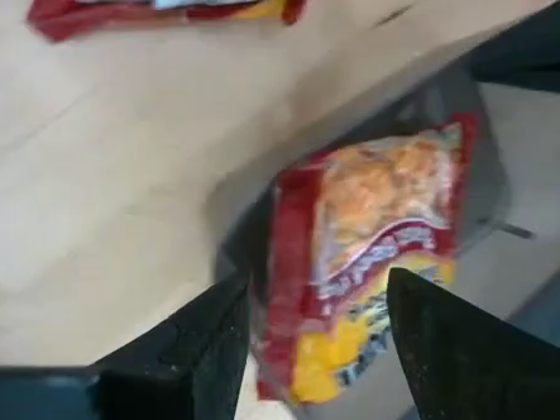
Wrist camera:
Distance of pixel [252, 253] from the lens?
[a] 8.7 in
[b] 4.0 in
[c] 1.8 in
a
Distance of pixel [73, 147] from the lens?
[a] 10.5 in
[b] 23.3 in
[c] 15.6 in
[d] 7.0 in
d
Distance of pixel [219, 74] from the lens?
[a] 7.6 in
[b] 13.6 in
a
